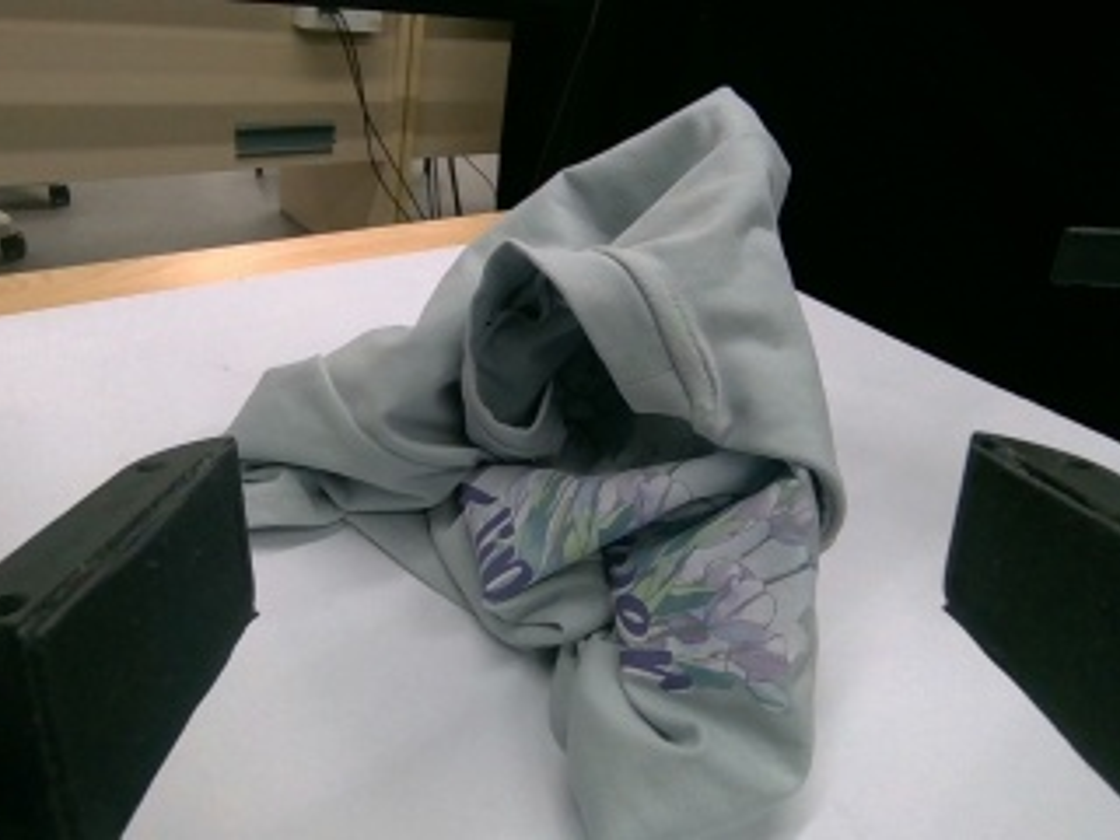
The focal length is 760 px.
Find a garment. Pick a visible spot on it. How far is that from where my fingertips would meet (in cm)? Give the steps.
Where the fingertips would meet: pixel (583, 470), depth ≈ 11.4 cm
Garment: pixel (565, 439), depth ≈ 28.8 cm
Ahead = object depth - fingertip depth = 28.8 - 11.4 = 17.4 cm
Right of the fingertips ≈ 0.8 cm
Down from the fingertips ≈ 0.0 cm
Total distance = sqrt(ahead^2 + right^2 + down^2) = sqrt(17.4^2 + 0.8^2 + 0.0^2) = 17.4 cm
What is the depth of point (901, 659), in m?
0.30
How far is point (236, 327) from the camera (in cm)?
43.1
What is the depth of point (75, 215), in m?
1.80
